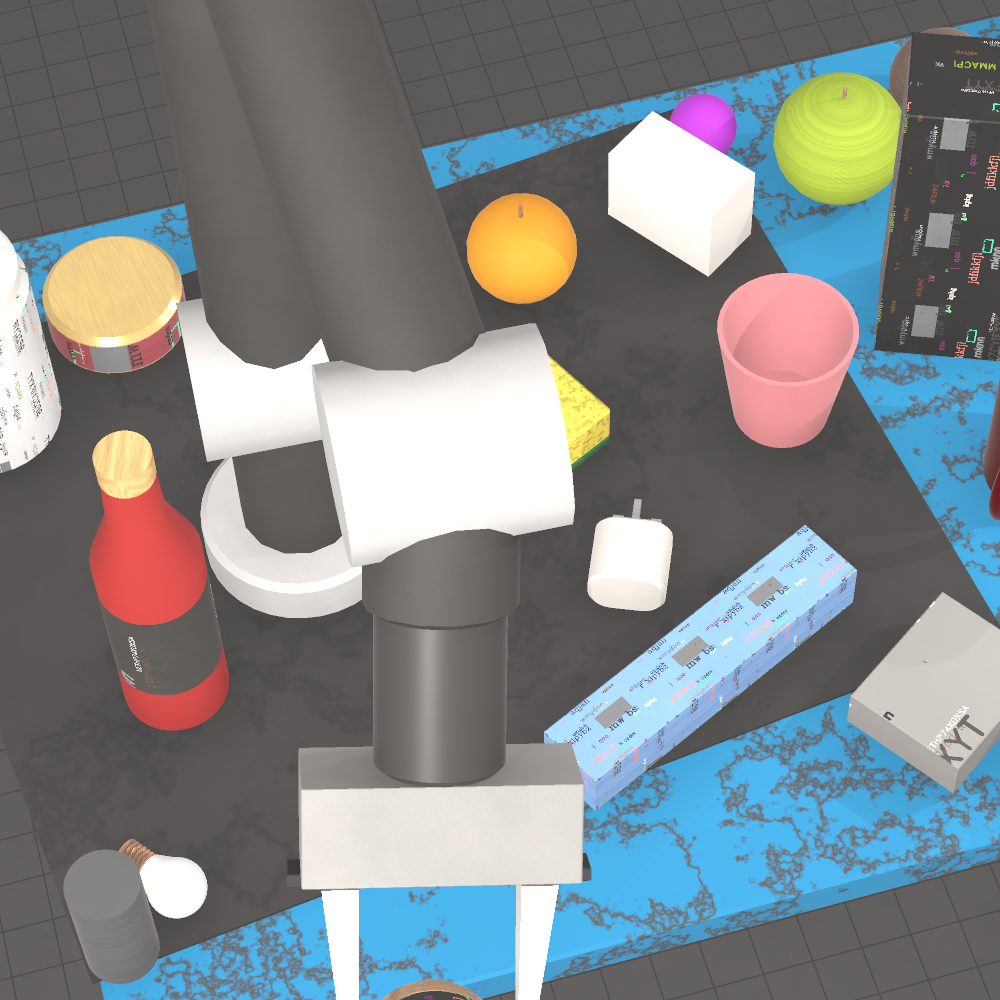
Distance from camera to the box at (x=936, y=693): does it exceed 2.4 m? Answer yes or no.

No

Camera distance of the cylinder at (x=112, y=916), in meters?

1.50 m

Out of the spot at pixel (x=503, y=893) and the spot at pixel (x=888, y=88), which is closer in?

The spot at pixel (x=503, y=893)

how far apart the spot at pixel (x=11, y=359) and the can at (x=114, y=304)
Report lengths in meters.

0.12 m

